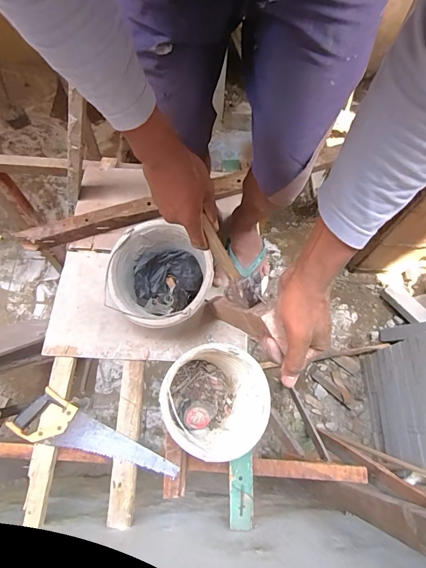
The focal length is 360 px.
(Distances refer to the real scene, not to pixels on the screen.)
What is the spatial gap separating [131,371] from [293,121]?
70.3cm

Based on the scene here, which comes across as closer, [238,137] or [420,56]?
[420,56]

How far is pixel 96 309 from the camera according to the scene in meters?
0.984

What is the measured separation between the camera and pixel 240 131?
8.691 feet

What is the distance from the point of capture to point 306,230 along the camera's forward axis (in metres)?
2.389

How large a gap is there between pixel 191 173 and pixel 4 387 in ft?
6.661

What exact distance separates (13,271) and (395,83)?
2407 mm

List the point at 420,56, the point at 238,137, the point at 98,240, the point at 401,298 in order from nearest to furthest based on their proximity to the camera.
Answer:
1. the point at 420,56
2. the point at 98,240
3. the point at 401,298
4. the point at 238,137

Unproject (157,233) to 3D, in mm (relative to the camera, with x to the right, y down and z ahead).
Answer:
(-140, -126, 897)

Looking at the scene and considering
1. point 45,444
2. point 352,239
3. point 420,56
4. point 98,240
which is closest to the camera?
point 420,56

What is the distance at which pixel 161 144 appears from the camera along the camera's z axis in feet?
1.383

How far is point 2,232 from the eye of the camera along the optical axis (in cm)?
236.2

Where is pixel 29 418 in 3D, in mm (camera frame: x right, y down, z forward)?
(-441, 325, 857)

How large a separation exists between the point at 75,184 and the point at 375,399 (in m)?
1.798

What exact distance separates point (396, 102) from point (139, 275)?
27.18 inches

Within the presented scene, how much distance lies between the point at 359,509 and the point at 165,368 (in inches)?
55.71

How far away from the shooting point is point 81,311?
0.979 metres

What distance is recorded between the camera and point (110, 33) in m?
0.329

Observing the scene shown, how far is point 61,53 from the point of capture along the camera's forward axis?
0.318 m

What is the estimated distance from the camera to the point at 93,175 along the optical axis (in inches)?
45.40

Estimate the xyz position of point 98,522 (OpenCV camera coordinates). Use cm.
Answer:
(-28.5, 59.4, 88.8)

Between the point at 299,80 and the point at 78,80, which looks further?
the point at 299,80

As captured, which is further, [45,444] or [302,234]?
[302,234]
